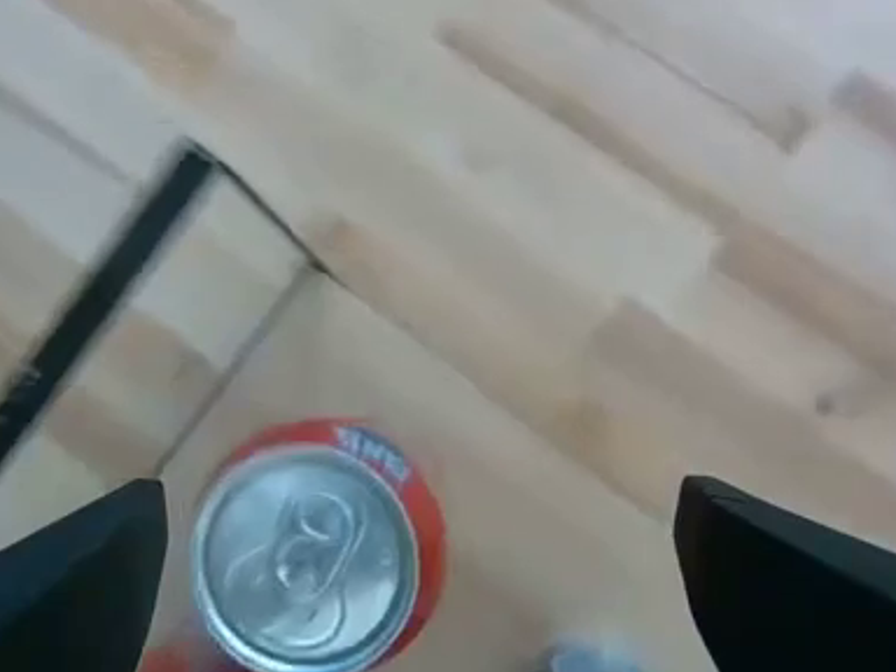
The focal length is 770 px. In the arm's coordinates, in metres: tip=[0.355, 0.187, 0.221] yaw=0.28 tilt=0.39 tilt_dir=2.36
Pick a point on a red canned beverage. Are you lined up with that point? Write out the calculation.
Red canned beverage: pixel (304, 556)
Going straight down, the gripper lands at: (484, 434)
Offset right in the picture ≈ -0.036 m
Offset up in the picture ≈ -0.019 m
Picture right, in the arm's axes = (cos(yaw), sin(yaw)) = (cos(0.28), sin(0.28)) = (0.961, 0.276)
Picture up, in the arm's axes = (-sin(yaw), cos(yaw)) = (-0.276, 0.961)
Move = offset right × picture right + offset up × picture up = -0.036 × (0.961, 0.276) + (-0.019) × (-0.276, 0.961) = (-0.029, -0.028) m
New position = tip + move = (0.355, 0.187) + (-0.029, -0.028) = (0.326, 0.159) m
Length of the move = √((-0.029)² + (-0.028)²) = 0.040 m
Lined up (within 0.02 m)? 0.040 ≥ 0.02, so no
